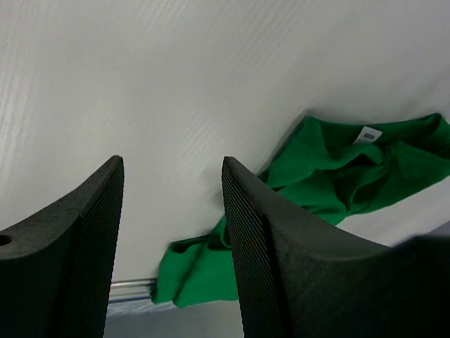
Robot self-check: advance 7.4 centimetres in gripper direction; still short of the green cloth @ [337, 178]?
yep
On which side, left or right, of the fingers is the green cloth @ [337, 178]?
right
